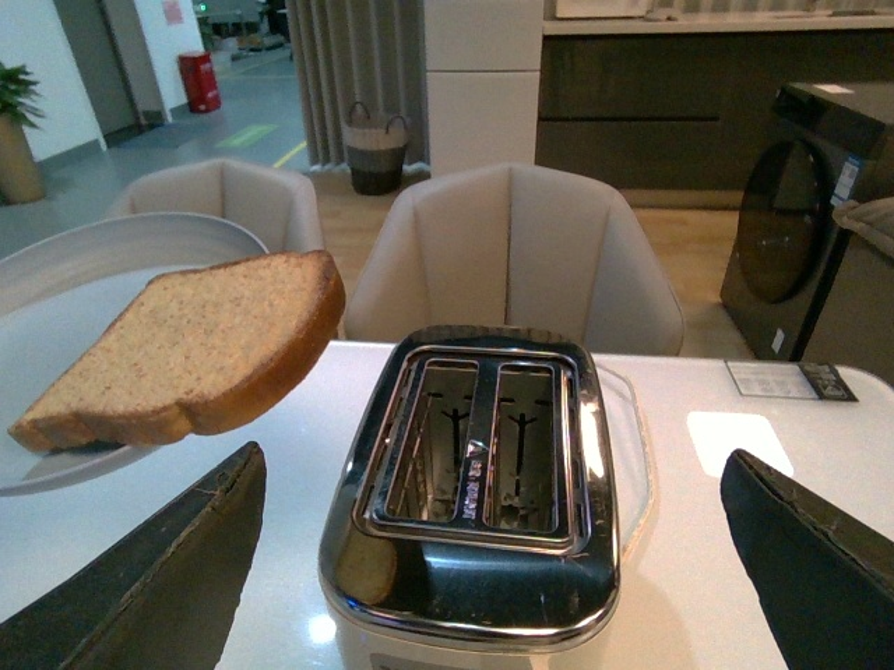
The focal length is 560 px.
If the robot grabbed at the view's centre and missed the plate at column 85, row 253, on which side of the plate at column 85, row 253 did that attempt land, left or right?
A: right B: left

A

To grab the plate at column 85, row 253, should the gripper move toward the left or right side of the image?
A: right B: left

B

